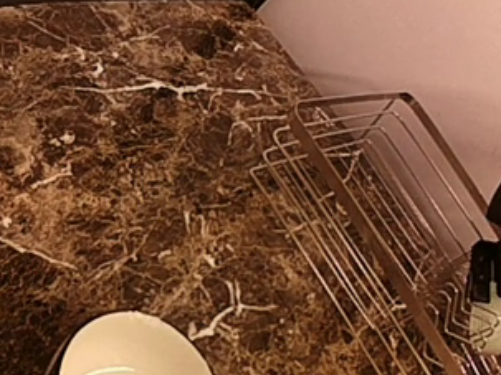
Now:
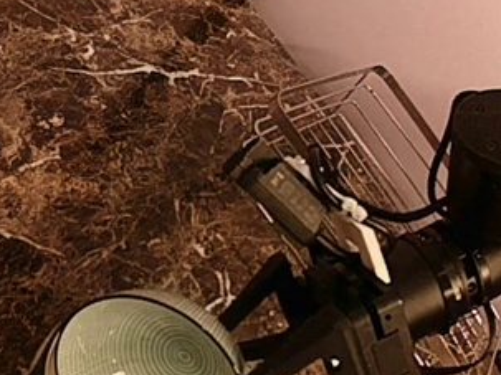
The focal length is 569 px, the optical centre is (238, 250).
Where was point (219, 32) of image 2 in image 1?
[226, 45]
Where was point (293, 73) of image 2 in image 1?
[301, 83]
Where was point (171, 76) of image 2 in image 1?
[179, 91]
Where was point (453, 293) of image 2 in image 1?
moved
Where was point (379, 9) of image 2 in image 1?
[384, 17]
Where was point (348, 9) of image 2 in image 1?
[354, 18]
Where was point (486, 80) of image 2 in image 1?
[493, 84]
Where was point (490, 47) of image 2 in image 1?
[495, 51]
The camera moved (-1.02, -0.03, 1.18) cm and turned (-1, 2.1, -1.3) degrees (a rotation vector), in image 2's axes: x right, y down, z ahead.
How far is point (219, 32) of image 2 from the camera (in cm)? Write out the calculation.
Match in image 1: (226, 45)
Lens distortion: too large to triangulate
Estimated depth ≈ 68.9 cm
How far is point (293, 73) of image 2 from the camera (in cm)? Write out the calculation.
Match in image 1: (301, 83)
Lens distortion: too large to triangulate
Estimated depth ≈ 77.1 cm
